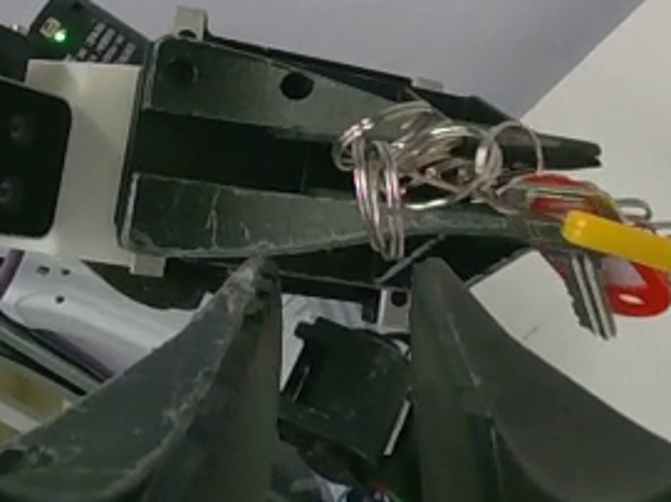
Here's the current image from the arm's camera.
* **lens-to-point (149,248) distance:** 10.3 inches
* **distance camera to point (231,362):** 4.0 inches
* **real distance point (610,379) to point (115,325):** 12.2 inches
* **farther one between point (610,379) and point (498,463):** point (610,379)
* **depth at point (92,129):** 10.8 inches
* **direct distance point (149,248)–point (92,129):** 1.6 inches
